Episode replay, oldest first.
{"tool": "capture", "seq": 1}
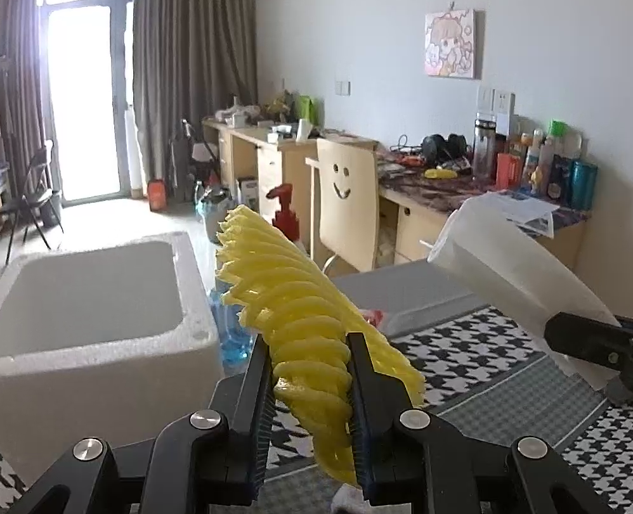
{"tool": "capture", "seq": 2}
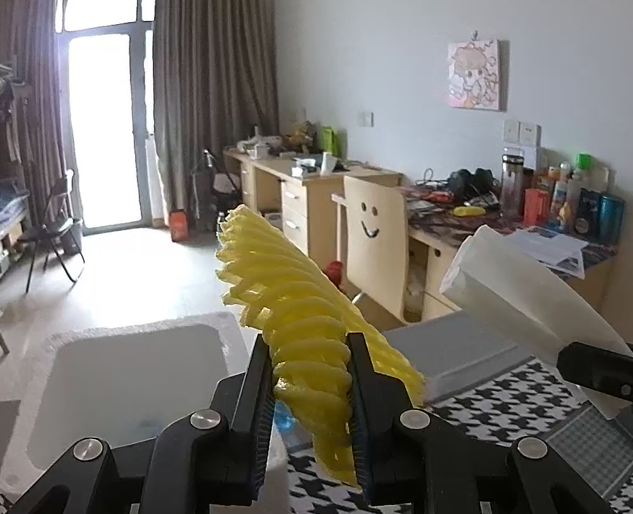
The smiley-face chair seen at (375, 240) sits 1.29 m from the camera.
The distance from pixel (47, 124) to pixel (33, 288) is 1.53 m.
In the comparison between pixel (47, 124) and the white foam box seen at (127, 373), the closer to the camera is the white foam box seen at (127, 373).
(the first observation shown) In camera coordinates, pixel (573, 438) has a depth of 0.30 m.
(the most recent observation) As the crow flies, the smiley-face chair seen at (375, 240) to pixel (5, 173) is 3.38 m.
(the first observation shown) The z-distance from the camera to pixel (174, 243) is 0.32 m.
